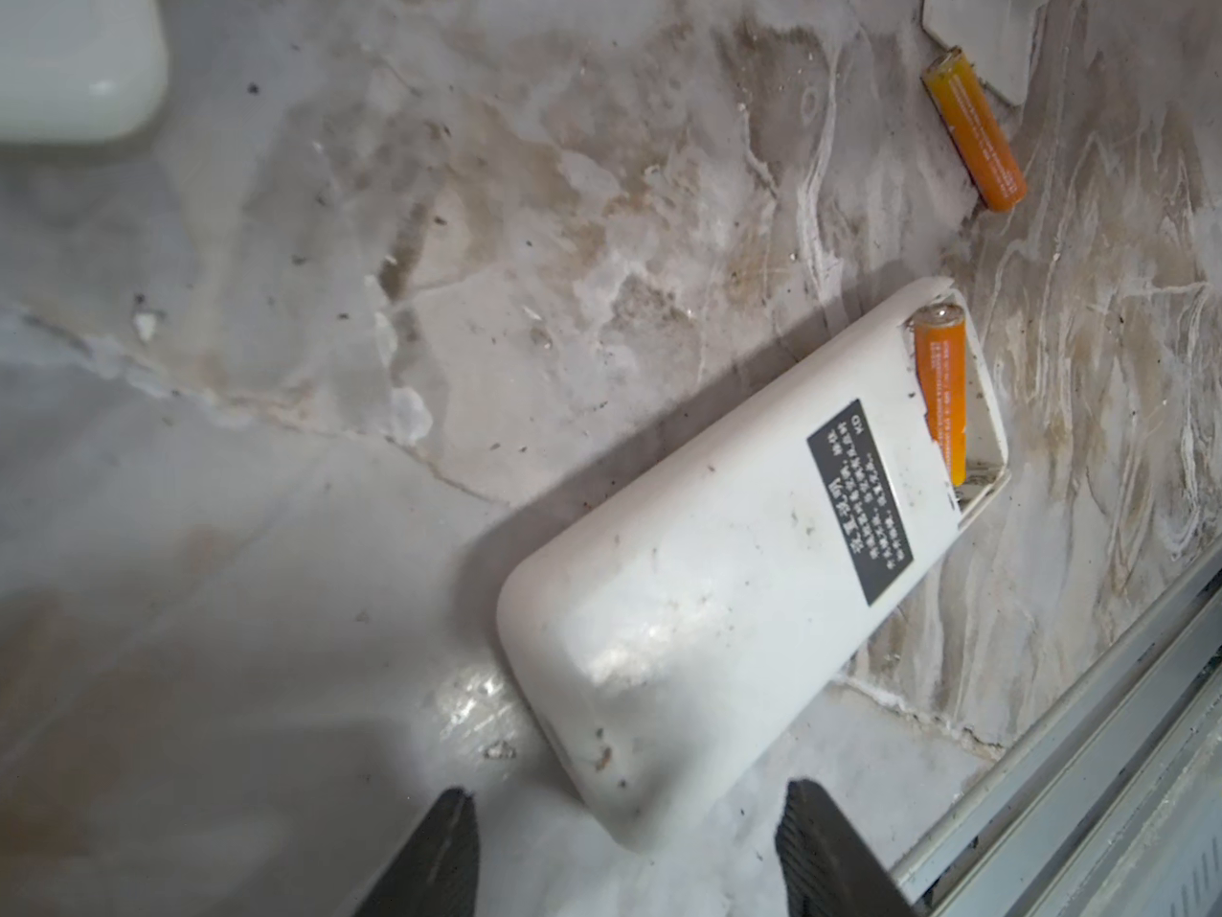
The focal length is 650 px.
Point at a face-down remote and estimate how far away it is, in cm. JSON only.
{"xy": [715, 571], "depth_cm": 11.3}
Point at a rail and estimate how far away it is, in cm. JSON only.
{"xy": [1116, 751], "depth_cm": 22.9}
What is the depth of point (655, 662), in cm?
10.7
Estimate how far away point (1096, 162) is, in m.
0.223
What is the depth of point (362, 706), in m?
0.100
